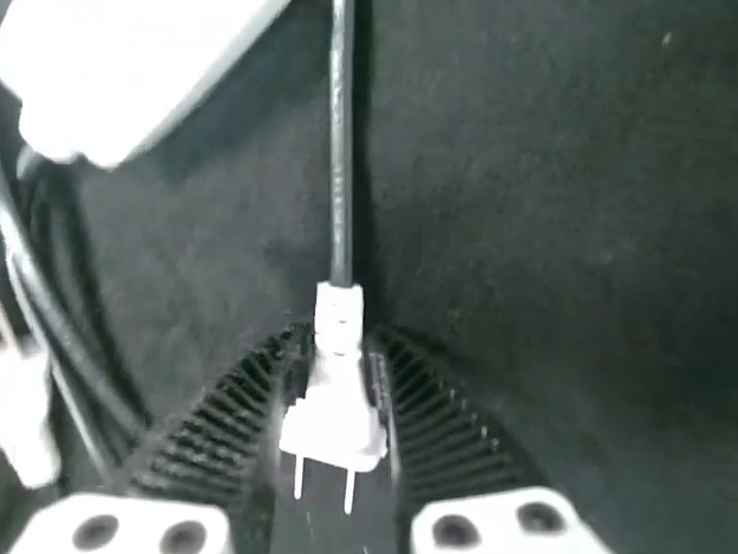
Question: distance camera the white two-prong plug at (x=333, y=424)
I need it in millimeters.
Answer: 124 mm.

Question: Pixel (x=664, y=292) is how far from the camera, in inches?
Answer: 4.5 in.

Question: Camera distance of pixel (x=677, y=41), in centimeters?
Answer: 9.8 cm.

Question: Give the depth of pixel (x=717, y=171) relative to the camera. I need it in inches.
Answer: 4.1 in.

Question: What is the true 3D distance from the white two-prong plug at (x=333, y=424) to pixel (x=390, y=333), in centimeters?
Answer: 2.5 cm.

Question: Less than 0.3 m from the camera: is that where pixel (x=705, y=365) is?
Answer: Yes.

